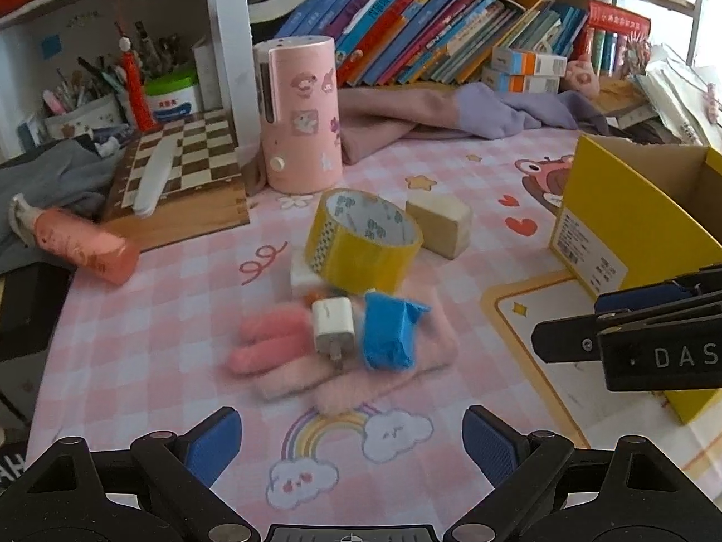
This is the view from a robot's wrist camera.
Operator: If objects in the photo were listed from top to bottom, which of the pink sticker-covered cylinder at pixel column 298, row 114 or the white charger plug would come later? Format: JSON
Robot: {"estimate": "the white charger plug"}
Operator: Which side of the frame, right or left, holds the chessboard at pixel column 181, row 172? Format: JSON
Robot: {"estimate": "left"}
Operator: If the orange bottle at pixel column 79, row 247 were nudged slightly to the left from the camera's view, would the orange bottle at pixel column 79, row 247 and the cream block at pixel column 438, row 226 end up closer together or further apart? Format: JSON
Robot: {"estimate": "further apart"}
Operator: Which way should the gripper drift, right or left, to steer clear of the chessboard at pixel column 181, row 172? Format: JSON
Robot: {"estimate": "right"}
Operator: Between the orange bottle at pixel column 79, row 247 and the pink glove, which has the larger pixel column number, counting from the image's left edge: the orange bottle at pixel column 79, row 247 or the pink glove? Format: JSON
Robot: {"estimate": "the pink glove"}
